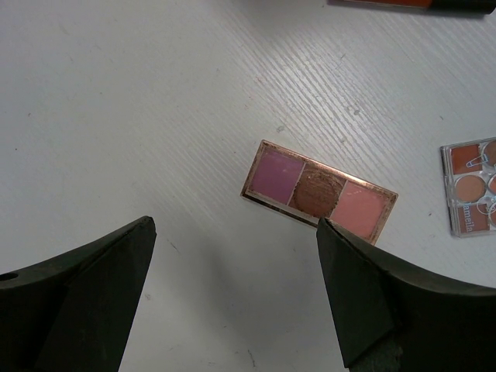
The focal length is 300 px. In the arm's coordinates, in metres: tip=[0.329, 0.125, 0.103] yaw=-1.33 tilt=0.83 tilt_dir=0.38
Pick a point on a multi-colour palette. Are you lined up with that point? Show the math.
Multi-colour palette: pixel (288, 182)
Going straight down, the gripper lands at: (256, 204)
Error right in the picture ≈ 0.024 m
Error up in the picture ≈ 0.018 m
Picture right, in the arm's axes = (cos(yaw), sin(yaw)) = (cos(-1.33), sin(-1.33)) = (0.238, -0.971)
Picture up, in the arm's axes = (-sin(yaw), cos(yaw)) = (0.971, 0.238)
Move = error right * picture right + error up * picture up = 0.024 * (0.238, -0.971) + 0.018 * (0.971, 0.238) = (0.023, -0.019) m
Target = tip + move = (0.329, 0.125) + (0.023, -0.019) = (0.352, 0.106) m
Length of the move = sqrt(0.023^2 + (-0.019)^2) = 0.030 m
Lined up (within 0.02 m)? 0.030 >= 0.02, so no
